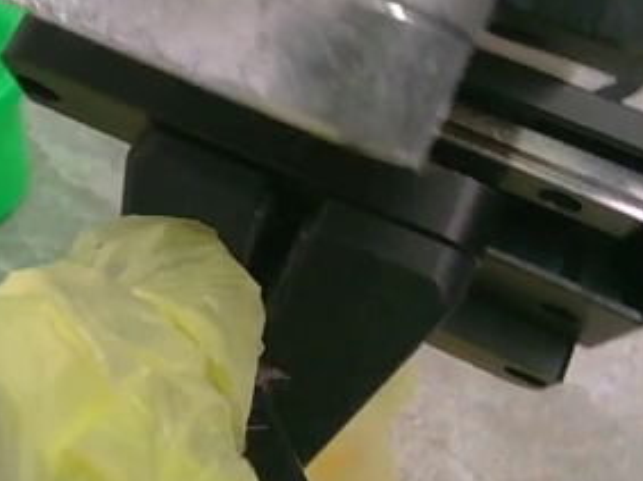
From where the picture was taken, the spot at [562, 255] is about 13.7 centimeters away.
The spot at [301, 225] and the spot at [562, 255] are 4.1 centimeters apart.
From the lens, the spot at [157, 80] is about 11.7 centimeters away.
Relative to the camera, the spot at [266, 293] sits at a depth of 12.2 centimeters.
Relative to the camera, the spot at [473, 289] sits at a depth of 15.4 centimeters.
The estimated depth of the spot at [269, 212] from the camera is 11.7 centimeters.
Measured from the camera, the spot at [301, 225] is 12.2 centimeters away.
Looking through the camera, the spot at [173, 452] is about 7.9 centimeters away.
